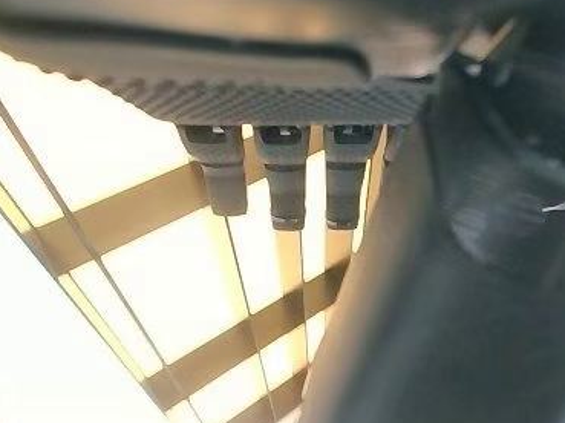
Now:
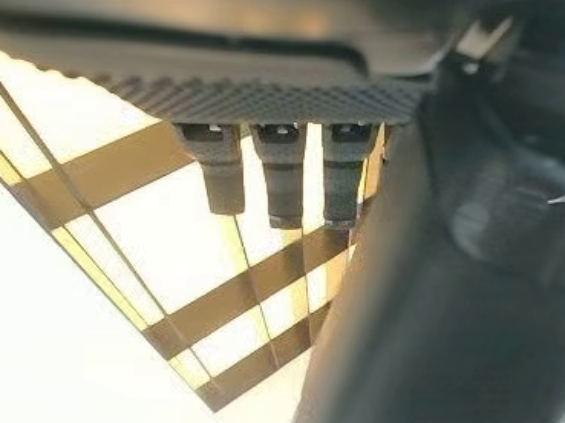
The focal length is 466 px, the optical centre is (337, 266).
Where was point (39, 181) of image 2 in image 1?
[49, 229]
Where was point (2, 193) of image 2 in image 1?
[14, 241]
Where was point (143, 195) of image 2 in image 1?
[150, 244]
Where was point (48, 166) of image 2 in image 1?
[60, 214]
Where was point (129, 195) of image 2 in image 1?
[137, 244]
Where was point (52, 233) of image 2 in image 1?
[59, 280]
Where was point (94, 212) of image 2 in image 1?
[100, 258]
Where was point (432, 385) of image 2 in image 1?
on the gripper
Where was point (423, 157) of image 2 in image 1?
on the gripper
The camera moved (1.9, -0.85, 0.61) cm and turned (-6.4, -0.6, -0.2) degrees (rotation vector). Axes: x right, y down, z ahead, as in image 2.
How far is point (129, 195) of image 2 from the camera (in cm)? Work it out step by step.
Match in image 1: (137, 244)
Lens distortion: small
Corrected for the turn = (137, 244) rotated by (6.4, 0.6, 0.2) degrees = (141, 191)
Parallax in x = 141 - 129 = 12 px
Pixels from centre = 141 - 337 = -196 px
Depth = (focal length × move right - pixels from centre × move ahead) / parallax = (466 × 1.9 - (-196) × 0.61) / 12 = (885.4 - (-119.56)) / 12 = 1004.96 / 12 = 83.7 cm
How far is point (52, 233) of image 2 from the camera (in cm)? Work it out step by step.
Match in image 1: (59, 280)
Lens distortion: small
Corrected for the turn = (59, 280) rotated by (6.4, 0.6, 0.2) degrees = (65, 227)
Parallax in x = 65 - 52 = 13 px
Pixels from centre = 65 - 337 = -272 px
Depth = (focal length × move right - pixels from centre × move ahead) / parallax = (466 × 1.9 - (-272) × 0.61) / 13 = (885.4 - (-165.92)) / 13 = 1051.32 / 13 = 80.9 cm
